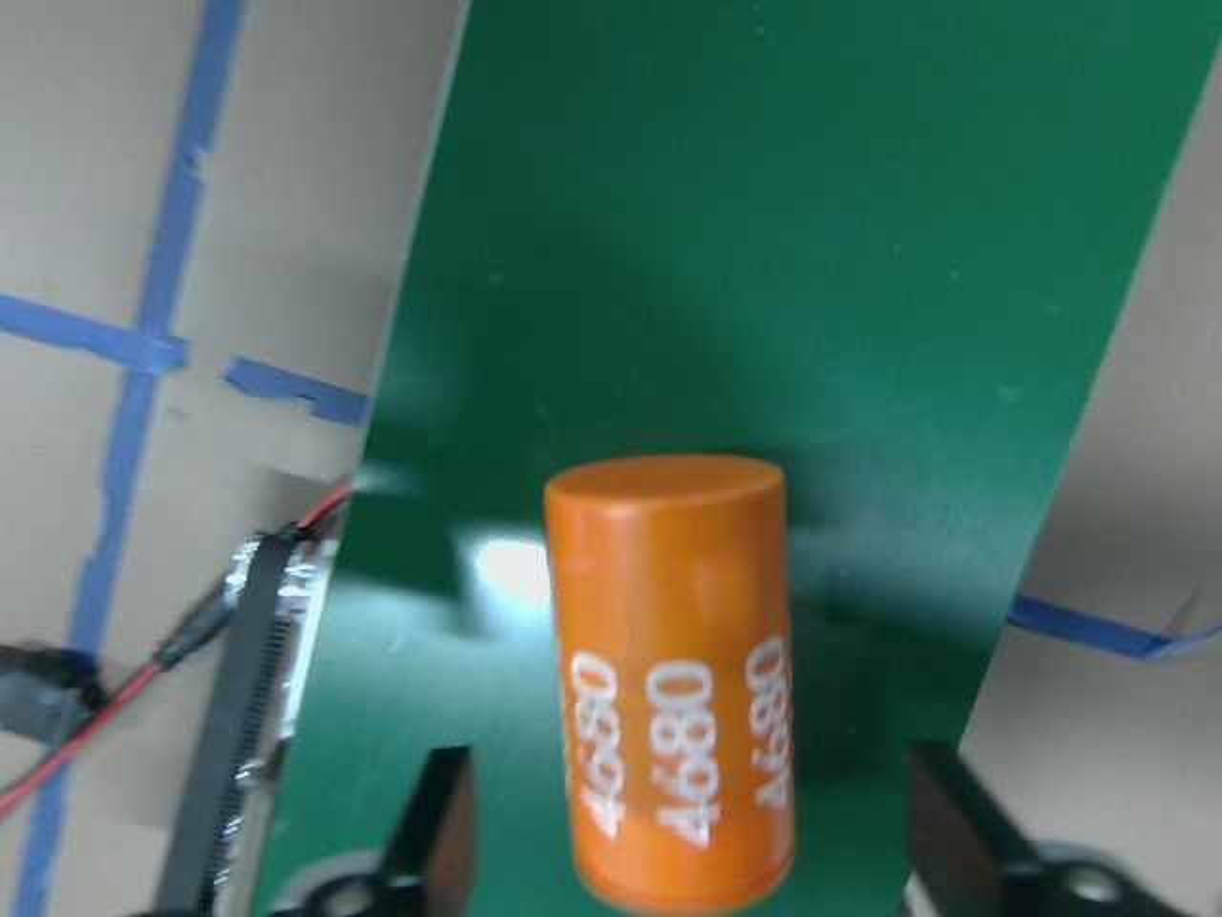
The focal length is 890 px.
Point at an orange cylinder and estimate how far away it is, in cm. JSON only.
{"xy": [663, 543], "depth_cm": 15.8}
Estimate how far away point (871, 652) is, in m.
0.21
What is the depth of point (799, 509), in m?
0.20
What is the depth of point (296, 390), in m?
0.27
